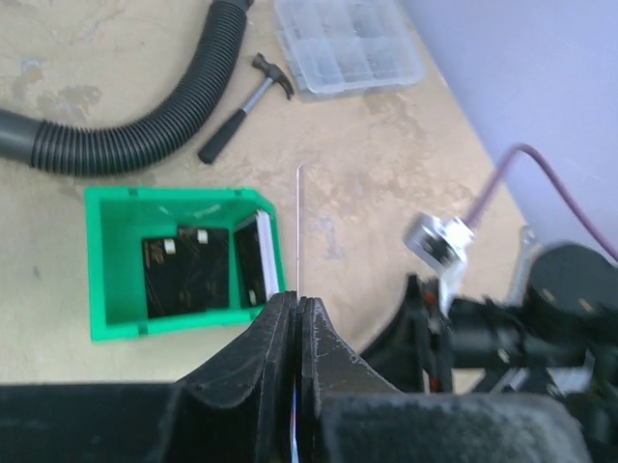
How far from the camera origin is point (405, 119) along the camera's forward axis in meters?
0.619

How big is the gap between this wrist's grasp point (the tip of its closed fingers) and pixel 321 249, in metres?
0.348

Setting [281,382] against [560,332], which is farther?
[560,332]

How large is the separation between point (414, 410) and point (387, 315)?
0.496 metres

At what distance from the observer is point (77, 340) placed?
365 mm

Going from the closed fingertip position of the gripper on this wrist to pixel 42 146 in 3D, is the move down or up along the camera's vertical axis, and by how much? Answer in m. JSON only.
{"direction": "up", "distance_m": 0.098}

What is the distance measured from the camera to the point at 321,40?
53.6 cm

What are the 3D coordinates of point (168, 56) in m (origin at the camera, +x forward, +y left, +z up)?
(0.478, 0.160, 0.200)

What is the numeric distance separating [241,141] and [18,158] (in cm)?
21.8

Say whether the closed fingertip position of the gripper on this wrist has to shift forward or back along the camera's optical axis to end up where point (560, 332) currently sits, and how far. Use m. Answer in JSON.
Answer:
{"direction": "forward", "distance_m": 0.137}

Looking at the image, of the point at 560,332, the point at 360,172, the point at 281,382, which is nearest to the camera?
the point at 281,382

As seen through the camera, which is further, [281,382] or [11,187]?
[11,187]

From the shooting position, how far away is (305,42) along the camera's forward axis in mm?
526

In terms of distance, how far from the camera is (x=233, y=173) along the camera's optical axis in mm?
474

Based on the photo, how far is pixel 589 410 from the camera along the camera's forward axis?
0.302m

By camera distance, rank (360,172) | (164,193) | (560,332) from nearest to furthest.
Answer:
(560,332)
(164,193)
(360,172)

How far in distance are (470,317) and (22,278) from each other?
38.1 centimetres

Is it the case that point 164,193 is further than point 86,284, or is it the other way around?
point 86,284

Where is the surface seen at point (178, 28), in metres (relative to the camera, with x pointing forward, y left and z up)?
(0.492, 0.154, 0.239)

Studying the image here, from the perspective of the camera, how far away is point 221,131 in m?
0.471

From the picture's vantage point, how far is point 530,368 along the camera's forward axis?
13.01 inches

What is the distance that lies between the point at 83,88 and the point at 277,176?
22.0 centimetres

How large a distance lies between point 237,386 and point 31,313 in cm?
36.5

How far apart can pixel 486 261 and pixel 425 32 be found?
41.9 centimetres

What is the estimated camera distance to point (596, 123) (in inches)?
22.72

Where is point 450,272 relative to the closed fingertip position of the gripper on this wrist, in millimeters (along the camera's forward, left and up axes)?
(187, -119, -8)

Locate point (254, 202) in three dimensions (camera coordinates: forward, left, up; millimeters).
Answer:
(390, 51, 27)
